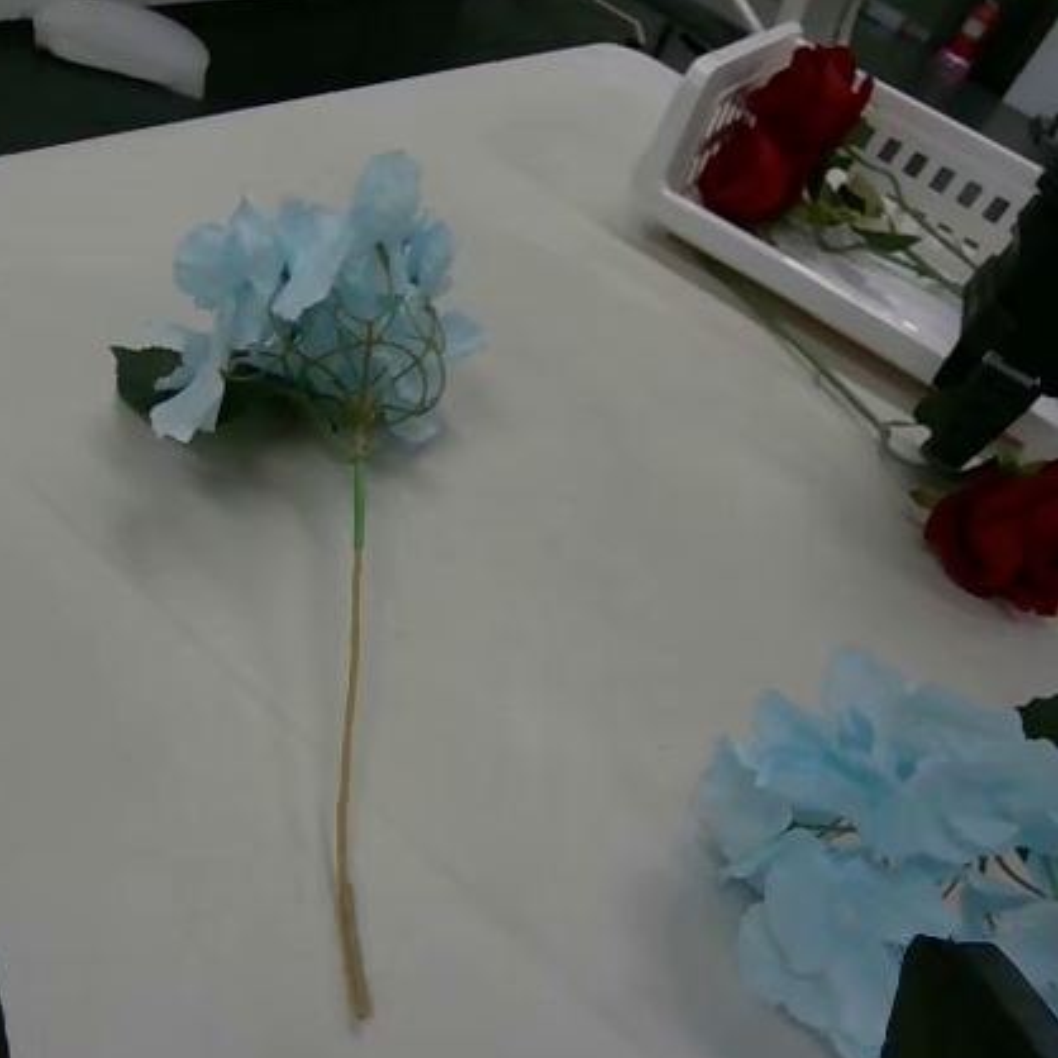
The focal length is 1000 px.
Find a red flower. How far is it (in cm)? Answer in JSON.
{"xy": [816, 105], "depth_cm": 73.1}
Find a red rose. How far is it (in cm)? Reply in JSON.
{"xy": [998, 532], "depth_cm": 51.1}
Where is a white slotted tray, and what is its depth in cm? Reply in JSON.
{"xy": [980, 193], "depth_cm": 81.7}
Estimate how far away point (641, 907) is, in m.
0.334
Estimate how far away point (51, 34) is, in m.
2.151
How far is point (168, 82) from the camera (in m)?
2.227
